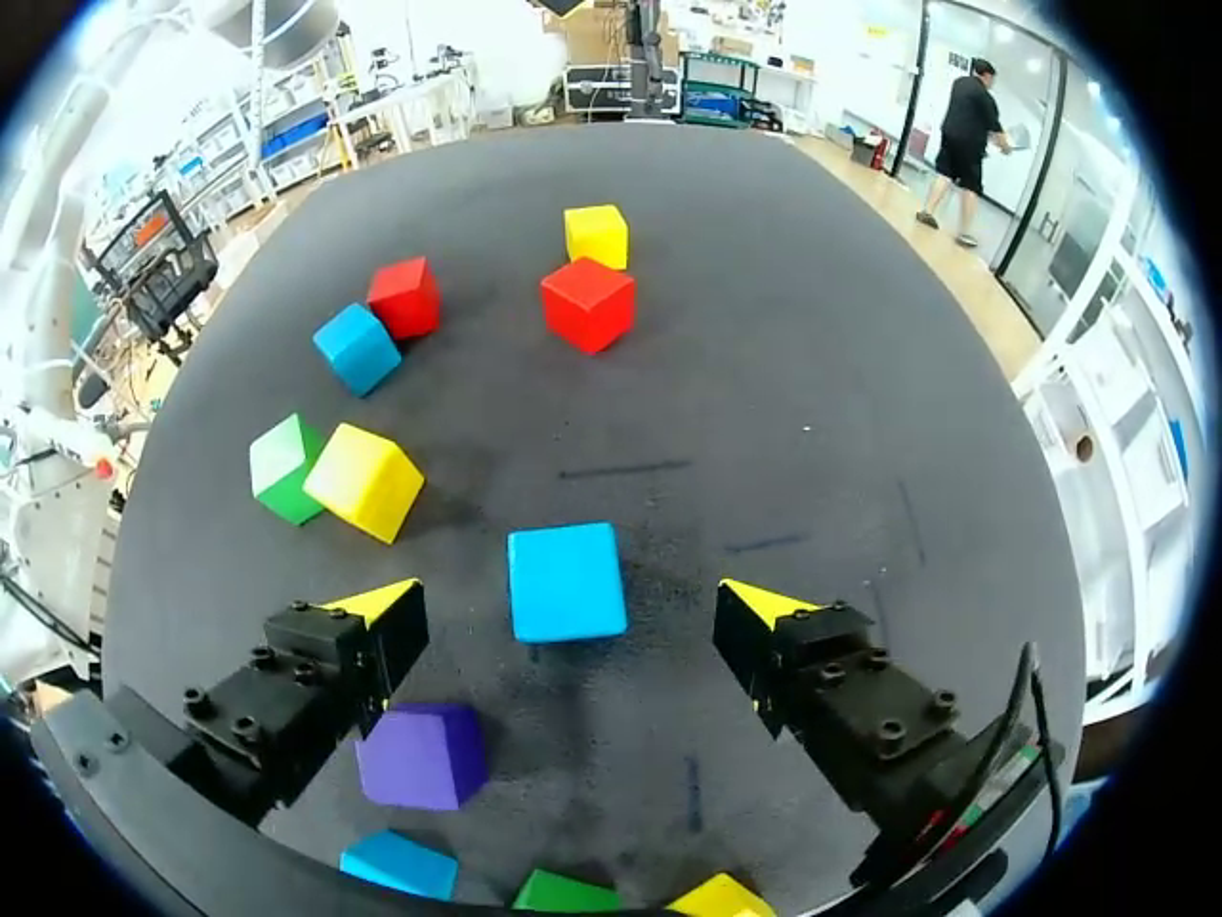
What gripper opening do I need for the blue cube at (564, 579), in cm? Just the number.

3.1

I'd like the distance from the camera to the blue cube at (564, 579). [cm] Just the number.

10.4

